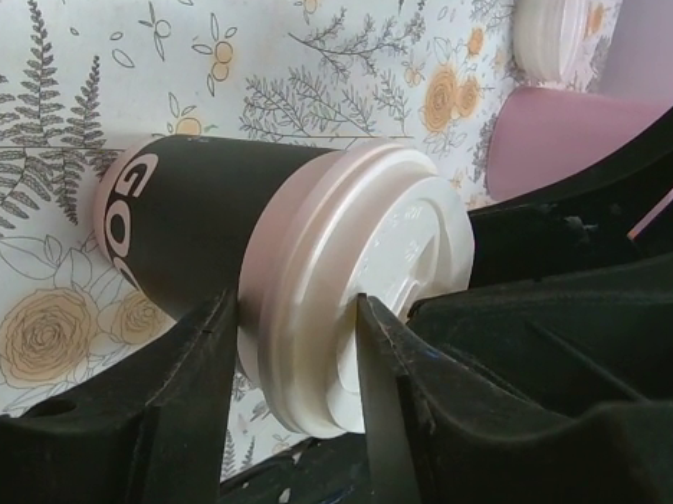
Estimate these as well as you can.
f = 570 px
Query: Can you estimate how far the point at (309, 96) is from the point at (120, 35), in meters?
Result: approx. 0.110 m
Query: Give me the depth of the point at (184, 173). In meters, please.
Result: approx. 0.179 m
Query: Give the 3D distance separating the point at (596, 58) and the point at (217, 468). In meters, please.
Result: approx. 0.653 m
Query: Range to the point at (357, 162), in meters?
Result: approx. 0.145 m
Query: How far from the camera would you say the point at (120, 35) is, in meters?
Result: approx. 0.196 m
